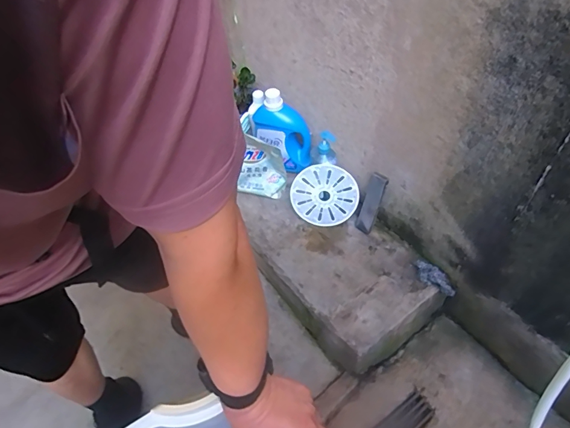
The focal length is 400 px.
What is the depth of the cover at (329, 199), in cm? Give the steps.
Edge pixels: (289, 195), (359, 195)
Physical size ~ 22.3 cm
Size in the image = 359 - 289 = 70 px
Distance from the camera = focal length * physical size / size in the image = 400 * 22.3 / 70 = 127.4 cm
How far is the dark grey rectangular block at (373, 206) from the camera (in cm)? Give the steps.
Edge pixels: (380, 174), (361, 231)
Physical size ~ 19.0 cm
Size in the image = sqrt((380 - 361)**2 + (231 - 174)**2) = 60 px
Distance from the camera = focal length * physical size / size in the image = 400 * 19.0 / 60 = 126.7 cm
